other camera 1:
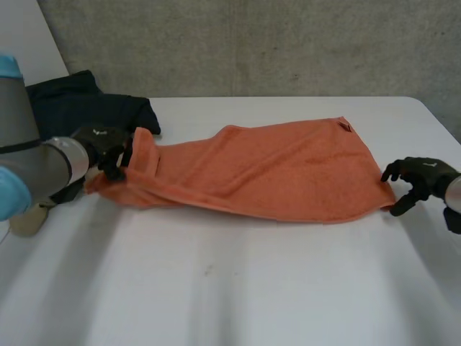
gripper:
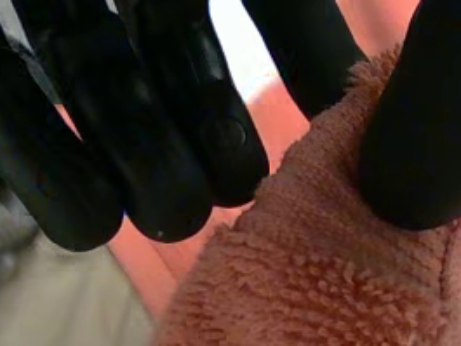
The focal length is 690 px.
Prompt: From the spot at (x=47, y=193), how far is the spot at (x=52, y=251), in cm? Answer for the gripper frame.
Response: 18.9

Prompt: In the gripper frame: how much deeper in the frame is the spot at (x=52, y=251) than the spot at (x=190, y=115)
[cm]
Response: 16.7

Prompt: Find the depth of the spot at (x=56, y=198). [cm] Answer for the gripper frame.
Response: 11.9

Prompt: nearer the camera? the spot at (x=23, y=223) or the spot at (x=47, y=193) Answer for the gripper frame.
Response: spot at (x=47, y=193)

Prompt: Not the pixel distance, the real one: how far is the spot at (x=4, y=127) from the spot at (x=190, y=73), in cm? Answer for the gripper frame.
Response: 3.6

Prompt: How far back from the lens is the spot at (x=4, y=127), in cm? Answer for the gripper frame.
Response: 11.8

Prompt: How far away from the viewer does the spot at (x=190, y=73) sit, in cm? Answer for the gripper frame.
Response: 13.3

